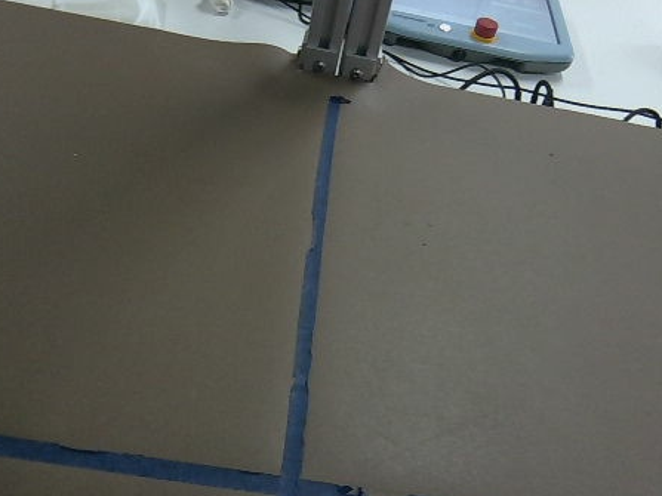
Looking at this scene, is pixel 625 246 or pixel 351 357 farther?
pixel 625 246

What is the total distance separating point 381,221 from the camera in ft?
1.573

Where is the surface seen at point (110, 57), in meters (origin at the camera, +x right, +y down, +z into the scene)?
(-0.180, -0.156, 0.565)

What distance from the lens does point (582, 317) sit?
17.62 inches

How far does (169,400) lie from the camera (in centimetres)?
35.1

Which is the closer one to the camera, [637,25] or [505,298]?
[505,298]

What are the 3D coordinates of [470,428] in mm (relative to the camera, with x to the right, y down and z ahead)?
(75, 98, 371)

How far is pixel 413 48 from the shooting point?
879 millimetres

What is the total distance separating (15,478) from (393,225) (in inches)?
10.95

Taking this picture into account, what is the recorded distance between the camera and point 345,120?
559mm

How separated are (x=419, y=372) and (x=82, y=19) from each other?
430mm

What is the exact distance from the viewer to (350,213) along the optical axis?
0.480 meters

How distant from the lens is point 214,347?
37.9 cm

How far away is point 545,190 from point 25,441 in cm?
40.4

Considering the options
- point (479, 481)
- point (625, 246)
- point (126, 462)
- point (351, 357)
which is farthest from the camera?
point (625, 246)

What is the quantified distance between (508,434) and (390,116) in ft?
0.972

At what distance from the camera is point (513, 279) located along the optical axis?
1.516 ft

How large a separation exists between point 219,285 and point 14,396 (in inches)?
4.98

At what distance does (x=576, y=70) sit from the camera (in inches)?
36.70

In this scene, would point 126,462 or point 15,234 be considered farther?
point 15,234

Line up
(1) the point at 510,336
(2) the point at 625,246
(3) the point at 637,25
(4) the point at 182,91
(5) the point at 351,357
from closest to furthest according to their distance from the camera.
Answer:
(5) the point at 351,357, (1) the point at 510,336, (2) the point at 625,246, (4) the point at 182,91, (3) the point at 637,25

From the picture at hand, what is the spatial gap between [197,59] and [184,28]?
10.72 inches

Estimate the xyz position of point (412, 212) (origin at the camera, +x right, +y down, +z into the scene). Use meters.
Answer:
(0.058, -0.025, 0.492)
